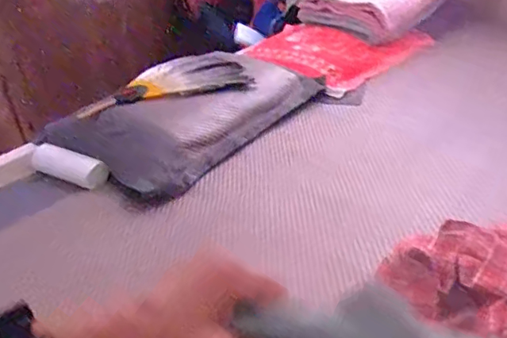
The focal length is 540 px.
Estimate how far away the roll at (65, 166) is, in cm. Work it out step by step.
Endpoints: (32, 154), (107, 179)
Physical span ≈ 16.6 cm
Span in pixels = √((107 - 32)² + (179 - 154)²) = 79 px
Depth = focal length · physical span / span in pixels = 540 · 16.6 / 79 = 113.5 cm
